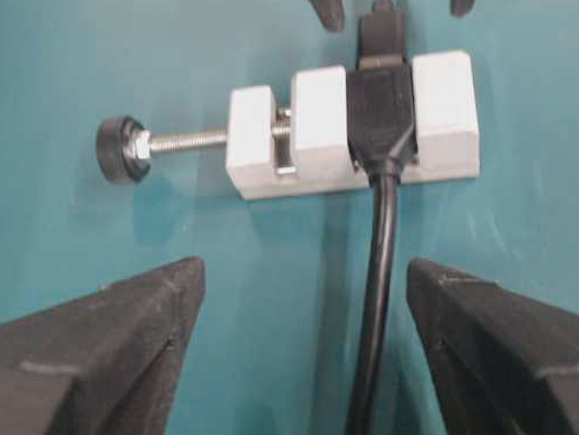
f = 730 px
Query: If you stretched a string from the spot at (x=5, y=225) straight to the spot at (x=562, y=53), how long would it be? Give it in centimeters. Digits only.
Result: 16.6
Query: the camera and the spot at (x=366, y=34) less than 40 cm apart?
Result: Yes.
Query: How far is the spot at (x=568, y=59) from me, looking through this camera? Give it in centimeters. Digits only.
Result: 20.0
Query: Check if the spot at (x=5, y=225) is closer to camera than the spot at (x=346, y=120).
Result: No.
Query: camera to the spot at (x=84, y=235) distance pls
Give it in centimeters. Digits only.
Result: 20.8
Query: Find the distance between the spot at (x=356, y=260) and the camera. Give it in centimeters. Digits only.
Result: 18.5
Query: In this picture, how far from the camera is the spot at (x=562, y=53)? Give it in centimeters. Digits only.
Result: 20.2
